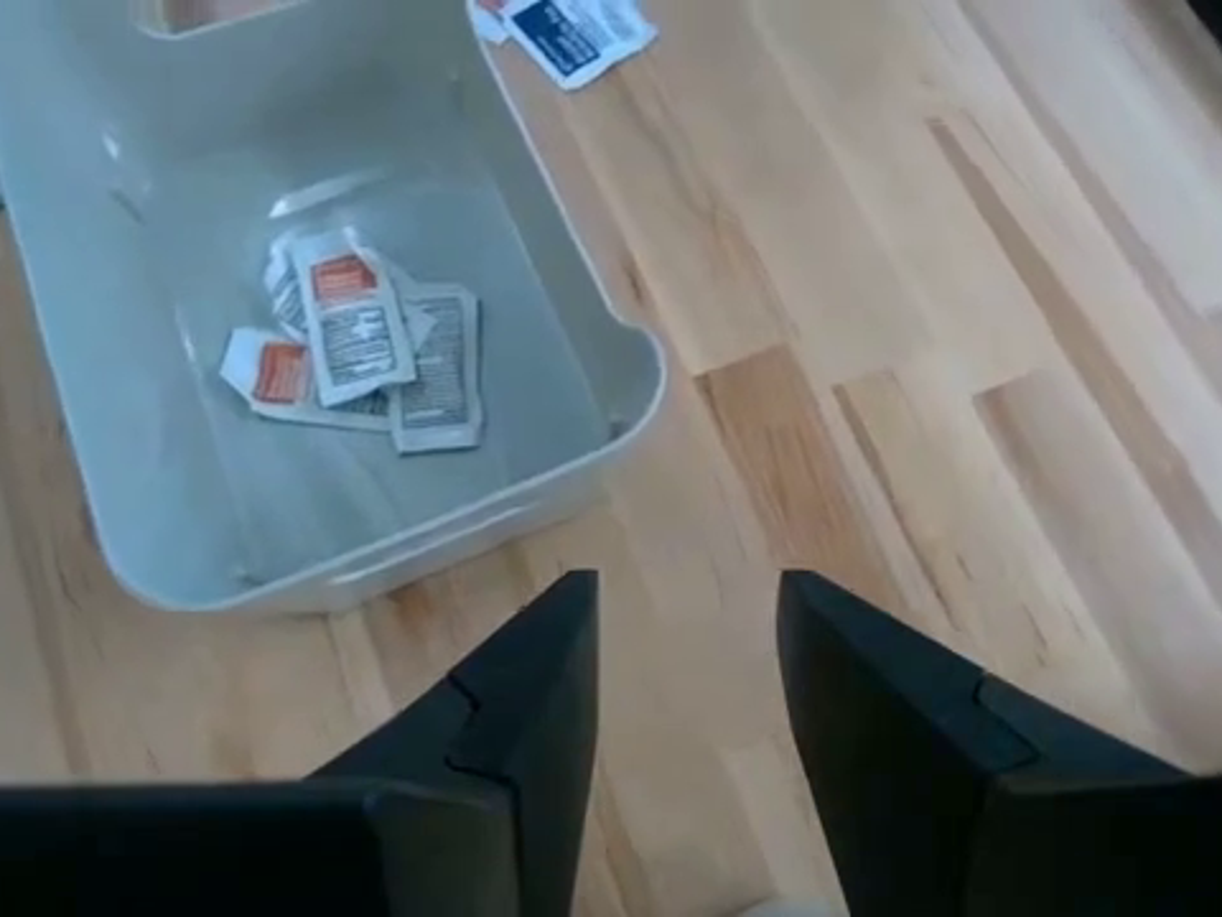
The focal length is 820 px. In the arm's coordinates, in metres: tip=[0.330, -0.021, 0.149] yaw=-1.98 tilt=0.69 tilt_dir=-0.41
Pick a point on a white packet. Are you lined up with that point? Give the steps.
White packet: at (360, 342)
Spot straight below the gripper: (654, 680)
Offset right in the image: about -0.100 m
Offset up in the image: about 0.110 m
Image right, in the arm's axes = (cos(yaw), sin(yaw)) = (cos(-1.98), sin(-1.98)) = (-0.398, -0.917)
Image up, in the arm's axes = (-sin(yaw), cos(yaw)) = (0.917, -0.398)
Move = offset right * image right + offset up * image up = -0.100 * (-0.398, -0.917) + 0.110 * (0.917, -0.398) = (0.141, 0.048) m
Goal = tip + move = (0.330, -0.021) + (0.141, 0.048) = (0.471, 0.027) m
Distance to move = sqrt(0.141^2 + 0.048^2) = 0.149 m
Lined up (within 0.02 m)? 0.149 >= 0.02, so no
